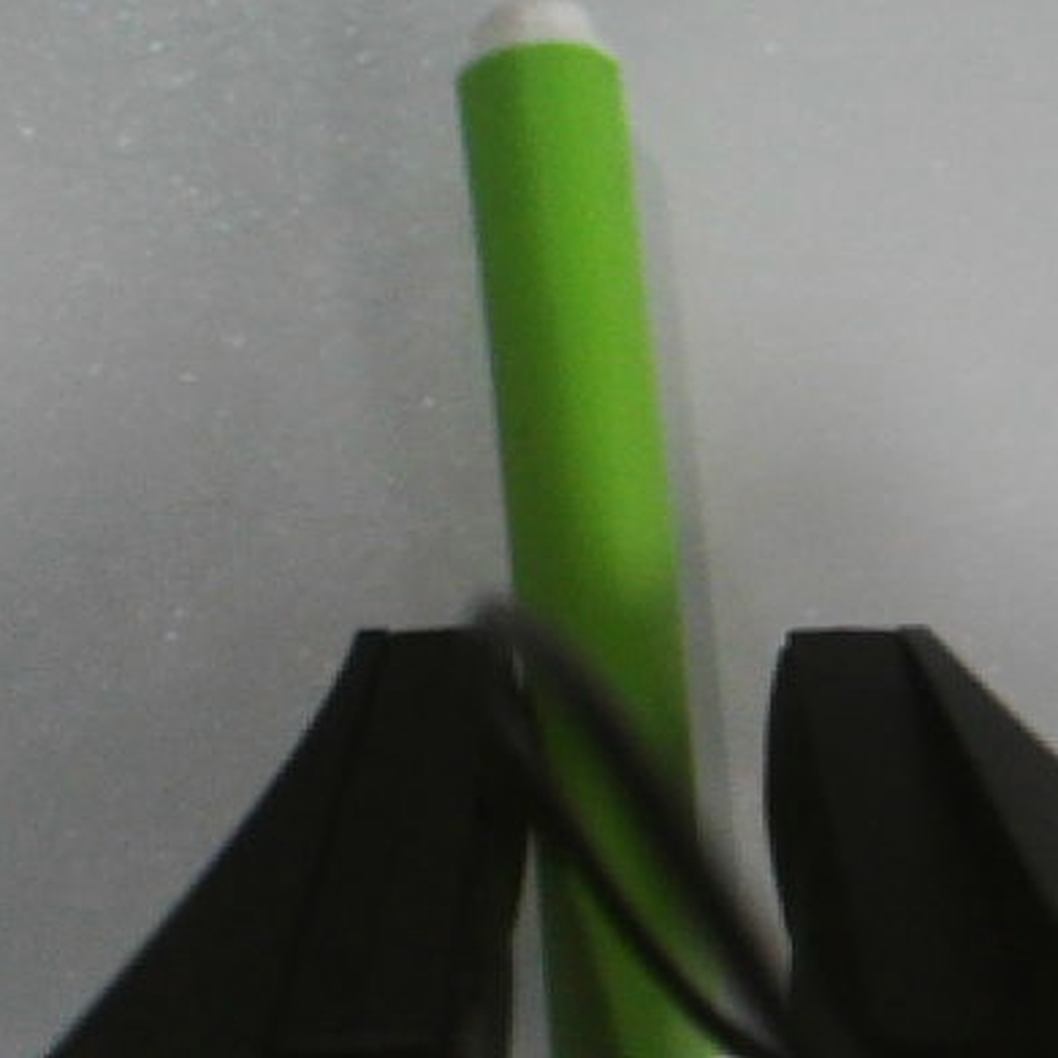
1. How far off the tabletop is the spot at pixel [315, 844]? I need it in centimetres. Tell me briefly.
Its height is 4.5 cm.
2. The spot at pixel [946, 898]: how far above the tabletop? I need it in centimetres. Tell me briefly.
Its height is 4.8 cm.
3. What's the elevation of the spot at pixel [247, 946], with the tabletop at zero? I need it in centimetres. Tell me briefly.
It's 5.3 cm up.
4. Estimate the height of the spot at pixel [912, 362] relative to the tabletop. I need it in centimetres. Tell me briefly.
Its height is 0.0 cm.
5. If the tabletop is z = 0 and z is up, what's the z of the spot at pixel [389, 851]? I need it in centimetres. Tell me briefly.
Its height is 4.6 cm.
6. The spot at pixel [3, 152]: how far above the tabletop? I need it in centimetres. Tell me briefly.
Its height is 0.0 cm.
